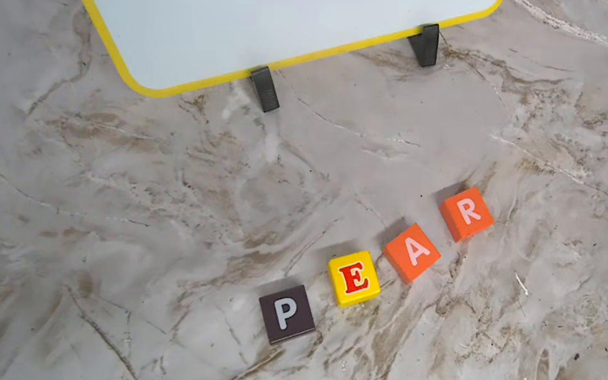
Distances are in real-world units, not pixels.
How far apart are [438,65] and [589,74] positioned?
145 millimetres

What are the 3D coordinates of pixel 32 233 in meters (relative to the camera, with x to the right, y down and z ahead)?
(-0.168, 0.029, 0.315)

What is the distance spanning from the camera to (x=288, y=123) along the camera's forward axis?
34.3 cm

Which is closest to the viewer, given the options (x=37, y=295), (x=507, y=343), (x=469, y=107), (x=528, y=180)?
(x=507, y=343)

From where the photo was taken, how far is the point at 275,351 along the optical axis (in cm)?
28.3

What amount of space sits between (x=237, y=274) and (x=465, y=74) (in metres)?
0.240

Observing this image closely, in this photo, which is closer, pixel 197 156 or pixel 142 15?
pixel 142 15

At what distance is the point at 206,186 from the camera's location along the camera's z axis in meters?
0.325

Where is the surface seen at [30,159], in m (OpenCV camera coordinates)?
(-0.176, -0.016, 0.334)

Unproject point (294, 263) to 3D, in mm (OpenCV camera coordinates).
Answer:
(-5, 49, 304)

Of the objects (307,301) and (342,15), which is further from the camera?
(342,15)

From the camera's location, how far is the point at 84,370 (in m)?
0.283

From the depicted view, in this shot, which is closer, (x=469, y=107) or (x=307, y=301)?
(x=307, y=301)

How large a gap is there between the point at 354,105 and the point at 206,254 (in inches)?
6.07

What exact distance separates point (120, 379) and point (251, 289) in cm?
9.0

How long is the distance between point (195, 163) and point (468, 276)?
0.698ft

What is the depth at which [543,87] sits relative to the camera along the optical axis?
35.5 cm

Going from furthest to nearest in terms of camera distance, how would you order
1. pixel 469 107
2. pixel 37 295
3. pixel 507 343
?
pixel 469 107
pixel 37 295
pixel 507 343

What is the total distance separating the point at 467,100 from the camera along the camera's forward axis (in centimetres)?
35.1

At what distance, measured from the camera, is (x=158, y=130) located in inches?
13.42

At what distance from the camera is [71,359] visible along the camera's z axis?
0.937 ft

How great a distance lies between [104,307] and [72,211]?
0.066 m

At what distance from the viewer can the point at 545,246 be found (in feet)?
0.996
